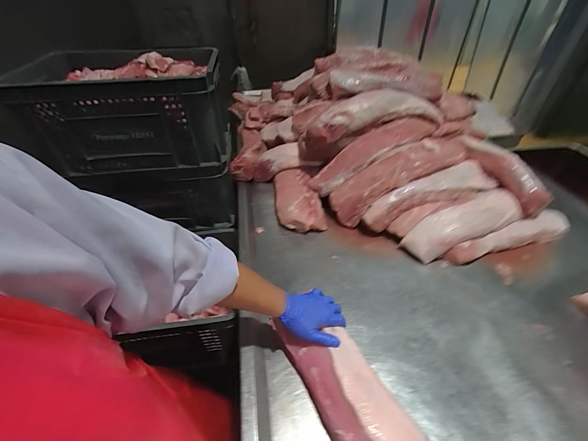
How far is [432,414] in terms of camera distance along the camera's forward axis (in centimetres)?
51.4

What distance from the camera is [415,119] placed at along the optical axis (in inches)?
37.72

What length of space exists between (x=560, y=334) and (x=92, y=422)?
85.5 cm

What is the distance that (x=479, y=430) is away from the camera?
49.6 cm

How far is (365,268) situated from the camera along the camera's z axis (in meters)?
0.777

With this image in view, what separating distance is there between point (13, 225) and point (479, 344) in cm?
76.9

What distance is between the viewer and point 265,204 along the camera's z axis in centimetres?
96.2

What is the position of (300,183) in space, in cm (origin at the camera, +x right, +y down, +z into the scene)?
(2.3, -12.5, 96.4)

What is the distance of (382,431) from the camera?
1.457 feet

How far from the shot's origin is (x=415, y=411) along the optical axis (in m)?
0.517

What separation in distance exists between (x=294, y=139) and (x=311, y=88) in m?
0.223

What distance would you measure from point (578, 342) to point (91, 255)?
2.957ft

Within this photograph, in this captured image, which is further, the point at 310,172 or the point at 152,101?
the point at 310,172

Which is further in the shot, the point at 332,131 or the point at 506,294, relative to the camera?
the point at 332,131

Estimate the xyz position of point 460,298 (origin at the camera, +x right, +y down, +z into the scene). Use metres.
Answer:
(0.410, 0.192, 0.701)

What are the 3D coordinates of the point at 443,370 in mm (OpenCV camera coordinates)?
(300, 302, 572)

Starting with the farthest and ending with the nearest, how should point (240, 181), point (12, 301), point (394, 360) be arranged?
point (240, 181)
point (394, 360)
point (12, 301)

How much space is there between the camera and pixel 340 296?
0.693 meters

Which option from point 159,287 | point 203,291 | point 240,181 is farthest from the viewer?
point 240,181

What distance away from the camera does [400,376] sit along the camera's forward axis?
0.563 meters

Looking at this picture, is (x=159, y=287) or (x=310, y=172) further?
(x=310, y=172)

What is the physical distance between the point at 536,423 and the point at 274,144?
3.415 feet

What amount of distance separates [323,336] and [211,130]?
58.8cm
